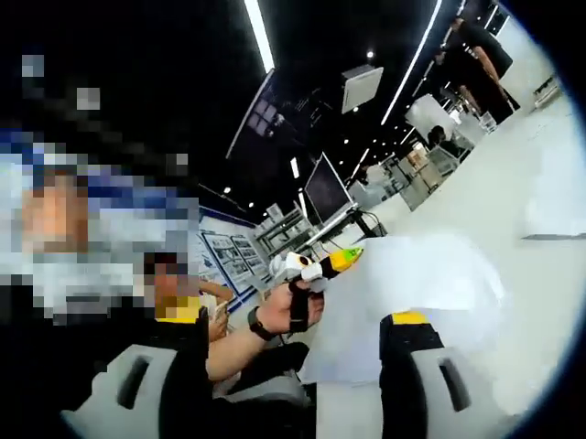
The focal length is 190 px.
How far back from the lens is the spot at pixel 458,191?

About 13.8 in

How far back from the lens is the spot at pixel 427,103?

About 161.7 in

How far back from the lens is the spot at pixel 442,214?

About 12.8 in

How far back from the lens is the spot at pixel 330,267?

About 10.6 in

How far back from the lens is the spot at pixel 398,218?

About 69.6 in

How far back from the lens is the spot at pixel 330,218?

About 35.6 in

